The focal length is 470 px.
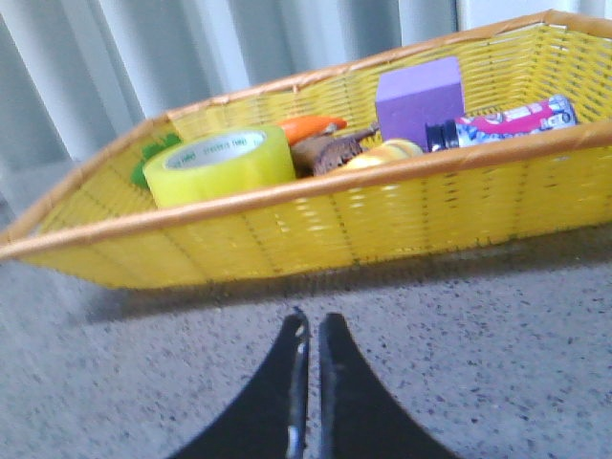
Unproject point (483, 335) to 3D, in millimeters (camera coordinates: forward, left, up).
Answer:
(210, -77, -52)

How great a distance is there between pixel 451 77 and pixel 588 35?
0.10 metres

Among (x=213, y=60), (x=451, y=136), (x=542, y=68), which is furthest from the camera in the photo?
(x=213, y=60)

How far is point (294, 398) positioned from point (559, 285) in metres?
0.19

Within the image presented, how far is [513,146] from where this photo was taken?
0.19 m

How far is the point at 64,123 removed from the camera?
679 mm

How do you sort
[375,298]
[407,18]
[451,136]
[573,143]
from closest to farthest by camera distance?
[573,143], [375,298], [451,136], [407,18]

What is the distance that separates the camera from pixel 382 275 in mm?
266

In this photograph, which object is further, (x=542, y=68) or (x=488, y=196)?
(x=542, y=68)

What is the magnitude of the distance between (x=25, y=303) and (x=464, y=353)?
301 mm

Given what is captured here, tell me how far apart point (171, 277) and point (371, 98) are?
26.4 centimetres

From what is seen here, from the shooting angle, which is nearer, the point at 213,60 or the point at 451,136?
the point at 451,136

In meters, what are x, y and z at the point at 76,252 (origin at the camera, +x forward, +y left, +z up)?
(0.261, 0.129, -0.018)

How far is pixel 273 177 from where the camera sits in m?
0.34

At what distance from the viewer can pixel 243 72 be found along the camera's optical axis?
644 mm

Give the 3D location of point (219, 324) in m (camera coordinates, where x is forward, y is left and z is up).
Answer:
(0.263, 0.051, -0.059)

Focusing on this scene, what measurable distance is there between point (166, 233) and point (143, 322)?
7.1cm

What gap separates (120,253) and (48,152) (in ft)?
1.78

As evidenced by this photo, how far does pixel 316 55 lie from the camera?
64.2cm

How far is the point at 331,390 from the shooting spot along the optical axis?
8.0 centimetres

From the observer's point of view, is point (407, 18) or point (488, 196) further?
point (407, 18)

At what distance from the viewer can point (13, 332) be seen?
12.07 inches

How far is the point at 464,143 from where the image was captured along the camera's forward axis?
0.27 meters
